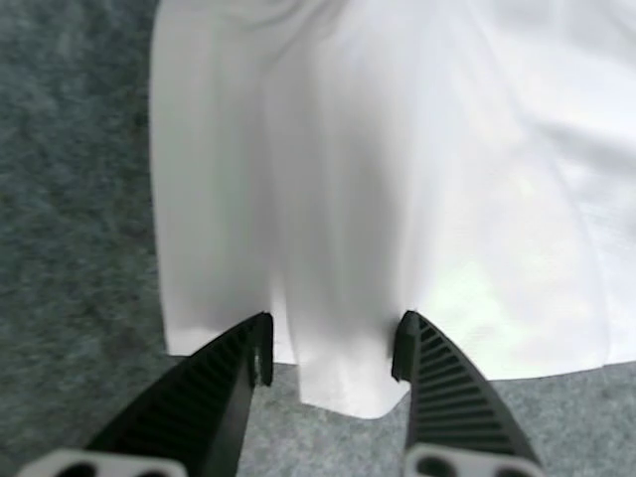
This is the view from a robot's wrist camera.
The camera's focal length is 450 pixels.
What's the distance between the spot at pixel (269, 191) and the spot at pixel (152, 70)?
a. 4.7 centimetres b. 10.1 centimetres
a
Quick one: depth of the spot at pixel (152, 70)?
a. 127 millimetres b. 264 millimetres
a
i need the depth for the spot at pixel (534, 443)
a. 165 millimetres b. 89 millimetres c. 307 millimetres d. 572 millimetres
a
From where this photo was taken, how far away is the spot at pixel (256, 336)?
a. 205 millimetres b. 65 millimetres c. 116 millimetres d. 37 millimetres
c
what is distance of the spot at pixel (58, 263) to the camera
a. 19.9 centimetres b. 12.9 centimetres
b
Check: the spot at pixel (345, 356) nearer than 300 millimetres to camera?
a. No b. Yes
b
